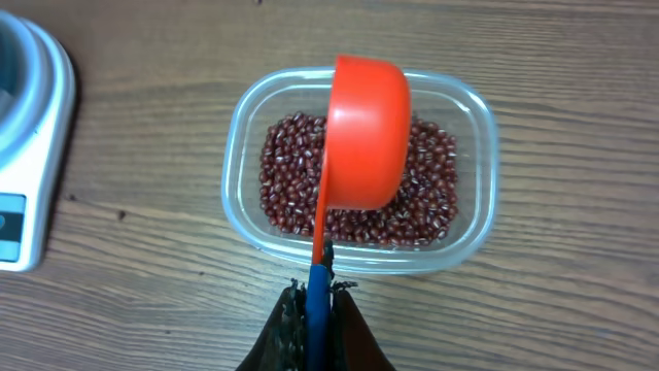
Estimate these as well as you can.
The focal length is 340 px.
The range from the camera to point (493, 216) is 0.178 m.
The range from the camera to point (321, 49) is 0.292 m.
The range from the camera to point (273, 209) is 0.232 m.
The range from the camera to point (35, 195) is 0.272 m.
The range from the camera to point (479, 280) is 0.242 m.
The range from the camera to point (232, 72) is 0.297 m.
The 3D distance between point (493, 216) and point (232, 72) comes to 0.241 m.
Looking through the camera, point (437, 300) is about 0.243 m away.
